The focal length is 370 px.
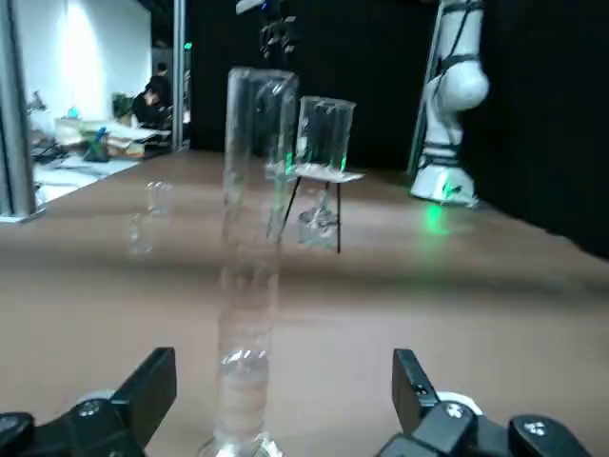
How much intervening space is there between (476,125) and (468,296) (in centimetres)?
102.4

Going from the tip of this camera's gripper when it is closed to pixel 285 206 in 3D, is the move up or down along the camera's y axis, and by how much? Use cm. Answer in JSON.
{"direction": "up", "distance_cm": 6.5}

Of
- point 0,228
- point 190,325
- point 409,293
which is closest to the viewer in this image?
point 190,325

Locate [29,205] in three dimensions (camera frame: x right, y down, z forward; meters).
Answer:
(-0.469, -0.048, 0.619)

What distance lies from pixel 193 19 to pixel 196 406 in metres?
1.715

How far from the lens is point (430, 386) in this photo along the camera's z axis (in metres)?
0.111

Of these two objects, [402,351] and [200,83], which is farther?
[200,83]

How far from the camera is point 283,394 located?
310 millimetres

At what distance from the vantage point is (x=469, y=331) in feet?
1.448

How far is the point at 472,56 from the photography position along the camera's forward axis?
3.551ft

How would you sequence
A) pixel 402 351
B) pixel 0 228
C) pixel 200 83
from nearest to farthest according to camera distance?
pixel 402 351
pixel 0 228
pixel 200 83

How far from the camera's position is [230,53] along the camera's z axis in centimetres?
163.1

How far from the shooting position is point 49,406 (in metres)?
0.270

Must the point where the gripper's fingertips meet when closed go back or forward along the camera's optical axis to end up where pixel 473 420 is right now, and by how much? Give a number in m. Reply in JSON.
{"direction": "back", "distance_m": 0.064}

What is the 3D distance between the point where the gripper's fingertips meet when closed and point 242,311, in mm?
52

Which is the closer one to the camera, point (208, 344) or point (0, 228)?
point (208, 344)

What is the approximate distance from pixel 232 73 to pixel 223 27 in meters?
1.686

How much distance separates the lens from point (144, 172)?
44.18 inches

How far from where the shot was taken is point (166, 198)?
29.55 inches

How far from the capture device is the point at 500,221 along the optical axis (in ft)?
3.390

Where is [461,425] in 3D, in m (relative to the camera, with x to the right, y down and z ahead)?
(0.038, 0.047, 0.090)

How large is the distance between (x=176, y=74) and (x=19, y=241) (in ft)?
4.270

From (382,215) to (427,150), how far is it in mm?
397

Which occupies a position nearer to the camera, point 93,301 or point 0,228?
point 93,301

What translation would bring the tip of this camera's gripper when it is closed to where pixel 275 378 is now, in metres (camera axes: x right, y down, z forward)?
(-0.019, 0.078, 0.172)

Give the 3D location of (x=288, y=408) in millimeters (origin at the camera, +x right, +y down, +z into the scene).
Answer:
(-14, 141, 295)

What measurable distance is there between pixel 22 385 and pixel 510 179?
1.258 meters
